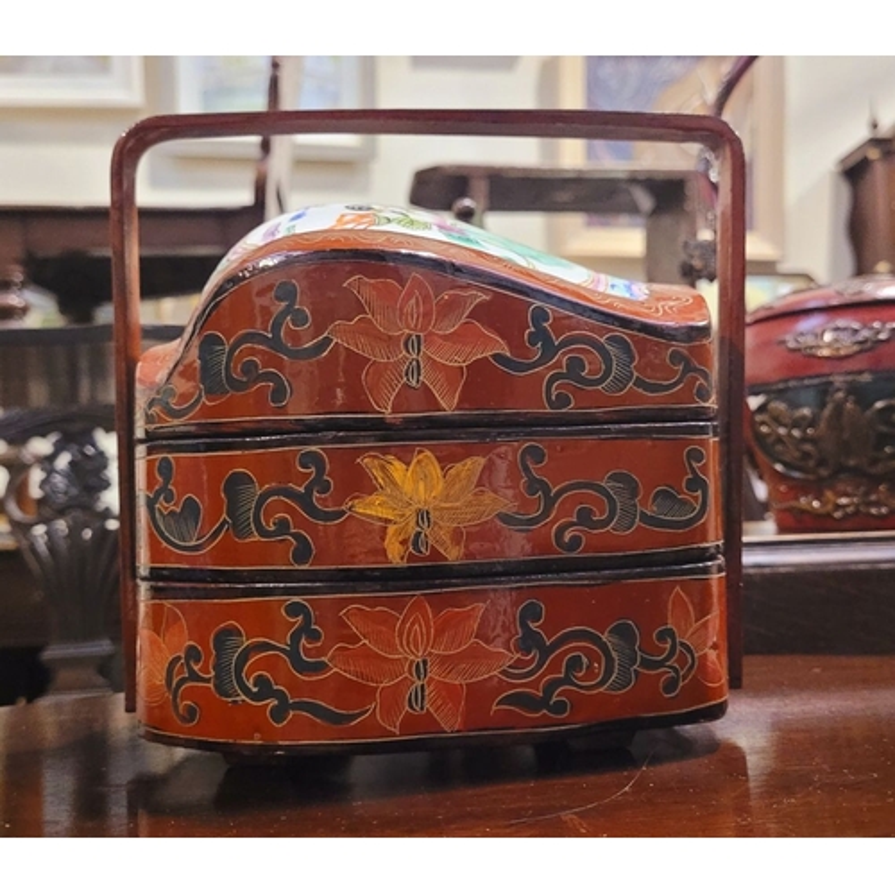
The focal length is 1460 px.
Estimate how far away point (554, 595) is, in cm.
75.1
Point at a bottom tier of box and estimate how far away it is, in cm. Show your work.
Position in the image: (432, 659)
Opposite edges: (136, 675), (722, 643)
Size in pixels = √((722 - 136)² + (675 - 643)²) = 587 px
Physical size ≈ 30.0 cm
Depth = focal length · physical size / size in pixels = 1460 · 30.0 / 587 = 74.6 cm
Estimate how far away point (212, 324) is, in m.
0.735
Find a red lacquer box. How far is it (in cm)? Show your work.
Position in the image: (423, 496)
Opposite edges: (127, 502), (724, 485)
Size in pixels = √((724 - 127)² + (502 - 485)²) = 597 px
Physical size ≈ 30.3 cm
Depth = focal length · physical size / size in pixels = 1460 · 30.3 / 597 = 74.1 cm
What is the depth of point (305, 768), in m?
0.781
